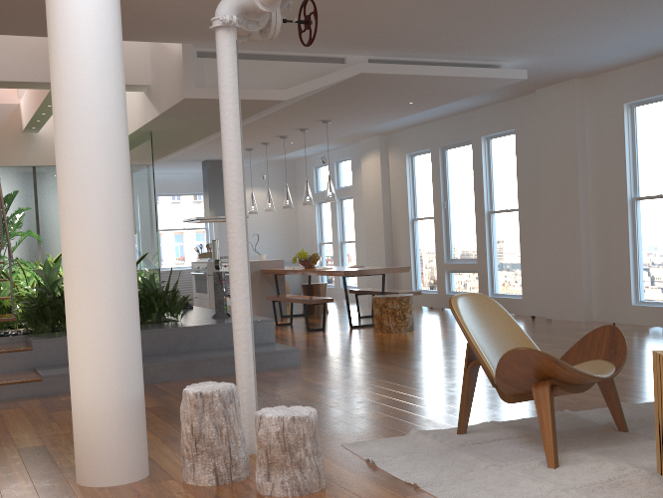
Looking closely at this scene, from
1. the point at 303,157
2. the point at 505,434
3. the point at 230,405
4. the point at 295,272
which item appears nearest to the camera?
the point at 230,405

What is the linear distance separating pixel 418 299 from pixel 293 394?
24.8 feet

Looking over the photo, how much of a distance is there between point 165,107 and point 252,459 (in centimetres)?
434

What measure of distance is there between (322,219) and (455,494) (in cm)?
1355

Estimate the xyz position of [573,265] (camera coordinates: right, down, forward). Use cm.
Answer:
(274, 19, 994)

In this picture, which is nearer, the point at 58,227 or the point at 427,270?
the point at 58,227

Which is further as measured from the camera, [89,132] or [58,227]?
[58,227]

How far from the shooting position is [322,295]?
1293cm

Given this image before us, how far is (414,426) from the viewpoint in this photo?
481 cm

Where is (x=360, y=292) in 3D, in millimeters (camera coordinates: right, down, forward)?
(390, 576, 11706)

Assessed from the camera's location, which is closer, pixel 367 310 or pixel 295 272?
pixel 295 272

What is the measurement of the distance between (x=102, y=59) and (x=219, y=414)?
1.65 m

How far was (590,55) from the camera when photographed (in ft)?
28.0

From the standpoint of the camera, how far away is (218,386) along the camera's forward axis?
391 cm

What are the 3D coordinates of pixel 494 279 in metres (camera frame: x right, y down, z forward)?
(2.17, 0.41, 11.72)

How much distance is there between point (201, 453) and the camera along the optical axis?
12.6 feet

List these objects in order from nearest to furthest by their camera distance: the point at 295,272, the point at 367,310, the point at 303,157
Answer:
the point at 295,272
the point at 367,310
the point at 303,157

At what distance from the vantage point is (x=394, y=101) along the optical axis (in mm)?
9578

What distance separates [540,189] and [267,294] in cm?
439

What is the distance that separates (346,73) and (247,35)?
119 inches

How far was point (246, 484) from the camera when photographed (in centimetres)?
382

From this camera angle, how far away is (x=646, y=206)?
9161mm

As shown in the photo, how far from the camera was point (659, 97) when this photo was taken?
890cm
